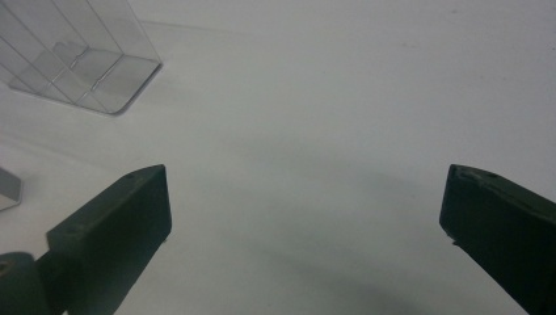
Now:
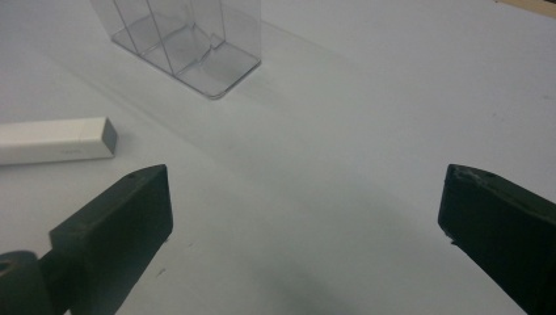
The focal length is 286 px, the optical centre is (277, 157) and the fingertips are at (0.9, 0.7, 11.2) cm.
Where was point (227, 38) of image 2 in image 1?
[124, 51]
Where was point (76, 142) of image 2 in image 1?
out of view
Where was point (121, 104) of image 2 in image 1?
[23, 147]
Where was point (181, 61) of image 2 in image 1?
[81, 86]
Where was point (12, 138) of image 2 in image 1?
out of view
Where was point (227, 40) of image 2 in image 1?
[125, 52]
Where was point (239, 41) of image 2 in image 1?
[136, 50]
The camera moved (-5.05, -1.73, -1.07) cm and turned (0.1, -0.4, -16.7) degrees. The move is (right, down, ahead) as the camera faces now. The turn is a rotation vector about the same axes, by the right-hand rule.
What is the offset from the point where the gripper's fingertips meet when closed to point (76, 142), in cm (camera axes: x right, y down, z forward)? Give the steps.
Match in image 1: out of view, so can't triangulate
Depth by eye ≈ 16.4 cm
Right of the camera = (x - centre x) * depth / focal length = (76 - 277) * 16.4 / 286 = -11.5 cm
Down from the camera = (y - centre y) * depth / focal length = (142 - 157) * 16.4 / 286 = -0.9 cm
Offset = (right, down, depth) - fingertips = (-11.5, -0.9, 16.4) - (0.9, 0.7, 11.2) = (-12.4, -1.6, 5.2) cm
Between the fingers? no
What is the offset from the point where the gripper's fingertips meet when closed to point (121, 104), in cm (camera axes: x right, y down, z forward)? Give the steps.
Match in image 1: (23, 147)
Lens distortion: small
With the camera's turn undone = (23, 147) rotated by (-0.1, 0.4, 16.7) degrees = (40, 76)
Disparity in x = 40 - 121 = -81 px
Pixels from centre = 40 - 277 = -237 px
Depth = (focal length * move right - pixels from centre * move ahead) / disparity = (286 * (-5.05) - (-237) * (-1.07)) / (-81) = (-1444.3 - 253.59) / (-81) = -1697.89 / (-81) = 21.0 cm
Right of the camera = (x - centre x) * depth / focal length = (121 - 277) * 21.0 / 286 = -11.5 cm
Down from the camera = (y - centre y) * depth / focal length = (104 - 157) * 21.0 / 286 = -3.9 cm
Offset = (right, down, depth) - fingertips = (-11.5, -3.9, 21.0) - (0.9, 0.7, 11.2) = (-12.4, -4.6, 9.8) cm
Between the fingers? no
